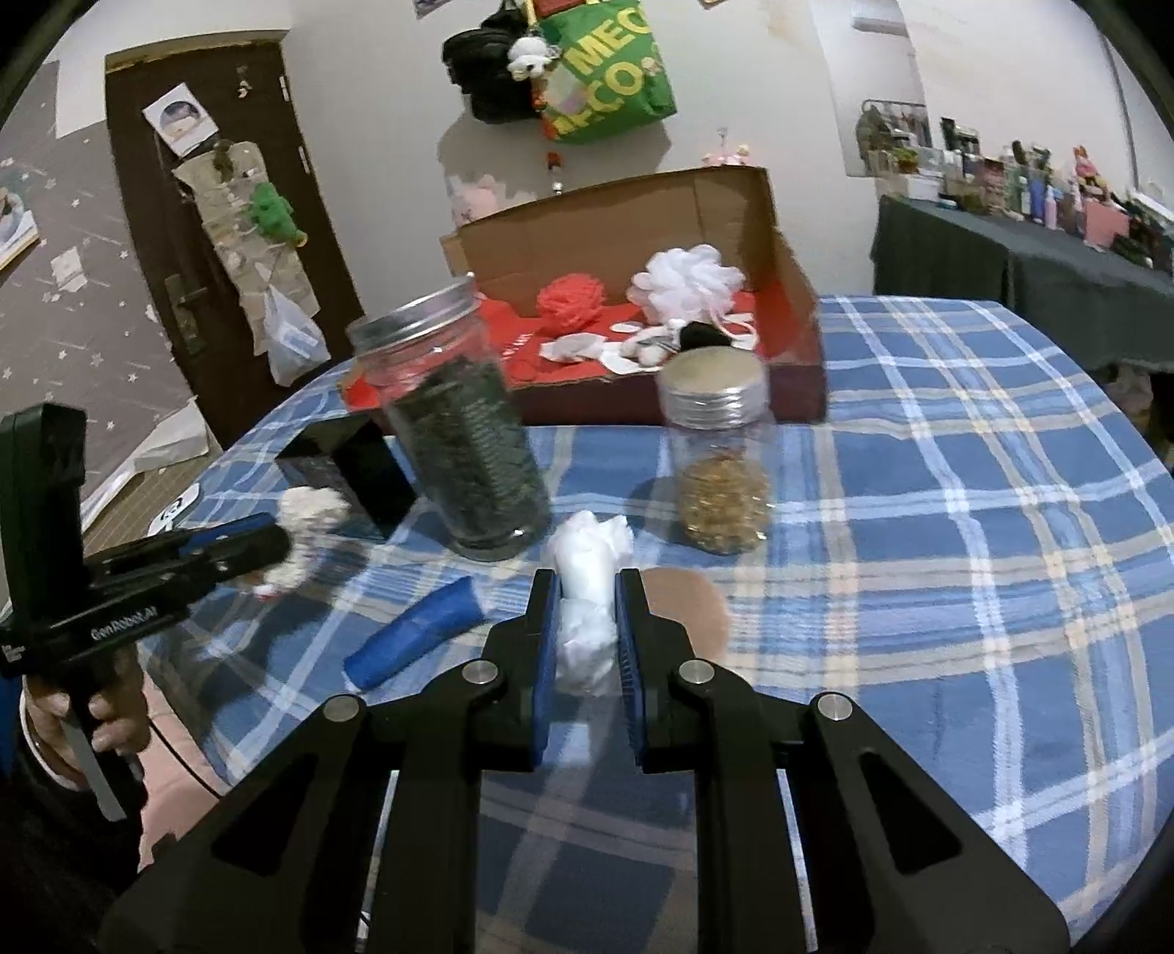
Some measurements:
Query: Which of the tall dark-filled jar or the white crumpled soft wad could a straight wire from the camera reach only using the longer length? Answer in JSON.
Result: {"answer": "the tall dark-filled jar"}
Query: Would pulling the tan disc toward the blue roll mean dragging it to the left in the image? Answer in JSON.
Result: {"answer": "yes"}
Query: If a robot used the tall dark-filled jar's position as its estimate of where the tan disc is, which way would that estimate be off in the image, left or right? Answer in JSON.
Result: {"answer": "left"}
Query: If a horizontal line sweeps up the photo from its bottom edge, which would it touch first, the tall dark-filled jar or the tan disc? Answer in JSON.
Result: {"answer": "the tan disc"}
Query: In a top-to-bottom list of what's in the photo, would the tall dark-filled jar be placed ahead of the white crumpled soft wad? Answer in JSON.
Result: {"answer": "yes"}
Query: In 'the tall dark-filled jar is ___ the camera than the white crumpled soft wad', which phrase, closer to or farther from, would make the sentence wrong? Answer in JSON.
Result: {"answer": "closer to"}
